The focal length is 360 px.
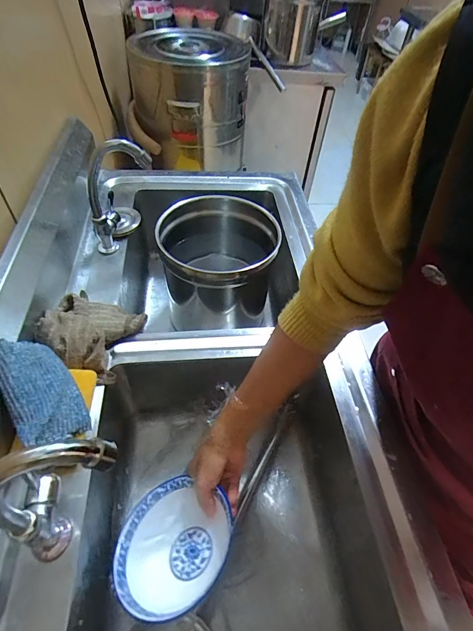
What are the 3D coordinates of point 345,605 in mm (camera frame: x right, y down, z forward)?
(143, 380, 477)

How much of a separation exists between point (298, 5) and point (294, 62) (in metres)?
0.174

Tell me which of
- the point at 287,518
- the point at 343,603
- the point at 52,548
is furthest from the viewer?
the point at 287,518

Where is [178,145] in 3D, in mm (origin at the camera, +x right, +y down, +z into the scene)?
(-180, -532, 1103)

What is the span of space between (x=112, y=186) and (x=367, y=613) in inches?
34.20

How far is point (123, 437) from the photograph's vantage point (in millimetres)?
600

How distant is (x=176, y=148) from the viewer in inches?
43.96

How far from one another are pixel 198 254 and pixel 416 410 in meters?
0.556

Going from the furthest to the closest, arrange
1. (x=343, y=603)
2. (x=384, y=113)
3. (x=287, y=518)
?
1. (x=287, y=518)
2. (x=343, y=603)
3. (x=384, y=113)

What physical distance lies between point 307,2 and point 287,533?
5.432 ft

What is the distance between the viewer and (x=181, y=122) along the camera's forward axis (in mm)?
1061

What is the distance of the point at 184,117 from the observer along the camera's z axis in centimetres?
104.9

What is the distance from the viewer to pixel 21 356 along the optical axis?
1.297ft

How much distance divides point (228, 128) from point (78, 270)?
0.795 metres

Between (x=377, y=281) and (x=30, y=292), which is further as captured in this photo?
(x=30, y=292)

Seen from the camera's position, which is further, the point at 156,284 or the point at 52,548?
the point at 156,284

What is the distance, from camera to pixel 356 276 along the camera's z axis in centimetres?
30.7

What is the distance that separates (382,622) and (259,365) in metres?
0.356

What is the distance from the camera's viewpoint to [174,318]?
80.2 cm

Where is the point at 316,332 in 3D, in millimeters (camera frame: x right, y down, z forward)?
(93, 20, 416)

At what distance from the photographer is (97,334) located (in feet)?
1.563

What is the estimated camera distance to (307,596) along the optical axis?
48.9cm

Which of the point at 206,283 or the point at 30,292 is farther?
the point at 206,283
